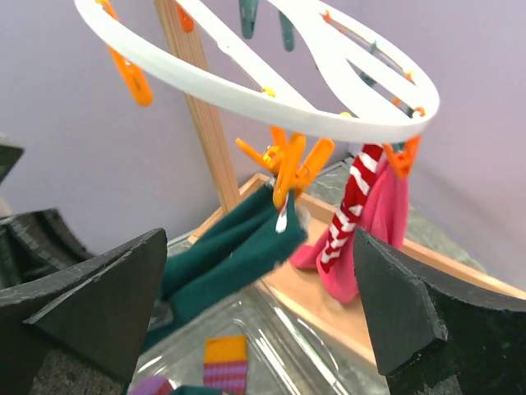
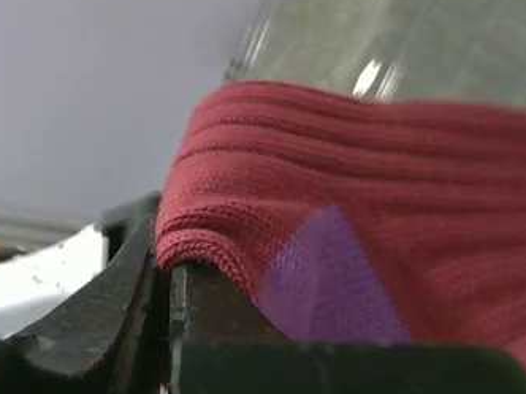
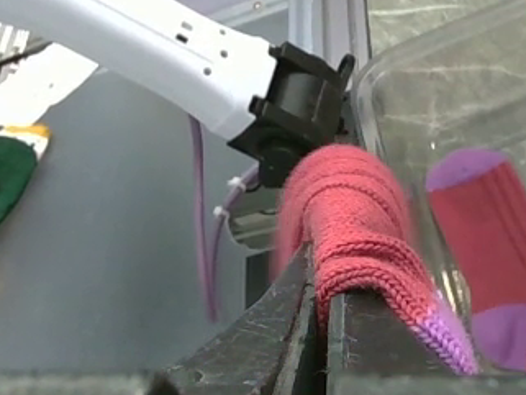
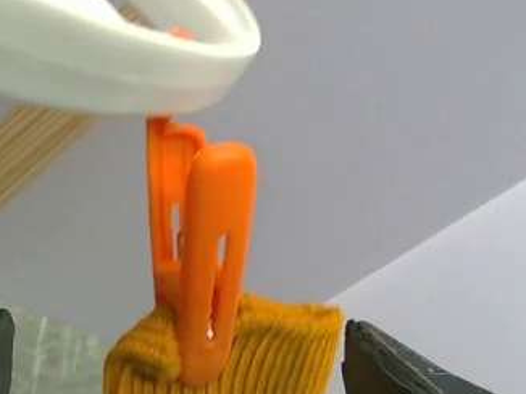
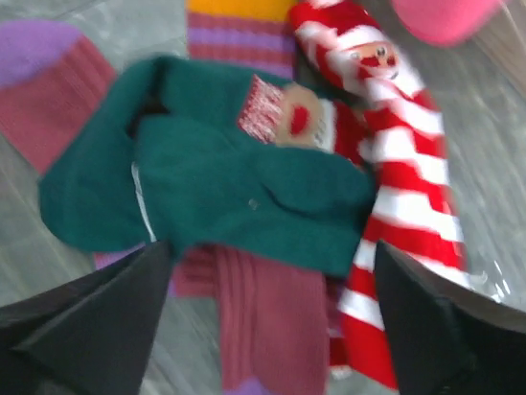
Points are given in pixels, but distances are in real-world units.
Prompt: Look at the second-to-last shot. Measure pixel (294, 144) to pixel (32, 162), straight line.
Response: About 37.8 centimeters.

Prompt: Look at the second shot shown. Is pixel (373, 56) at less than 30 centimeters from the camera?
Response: No.

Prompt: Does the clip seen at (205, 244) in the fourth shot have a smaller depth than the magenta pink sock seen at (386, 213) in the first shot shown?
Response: Yes.

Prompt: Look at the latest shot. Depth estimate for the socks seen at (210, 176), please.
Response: About 15.7 centimeters.

